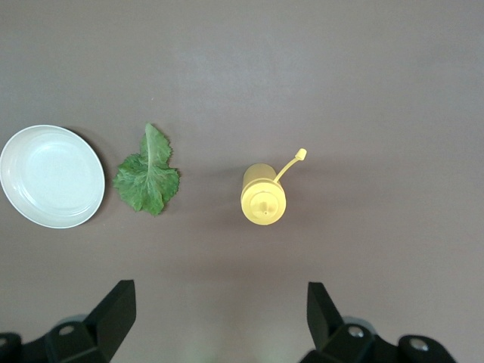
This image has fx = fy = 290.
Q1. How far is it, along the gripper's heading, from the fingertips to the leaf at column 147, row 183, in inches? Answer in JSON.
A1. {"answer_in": 15.5}

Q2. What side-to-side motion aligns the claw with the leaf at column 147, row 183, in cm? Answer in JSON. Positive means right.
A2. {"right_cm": -16.8}

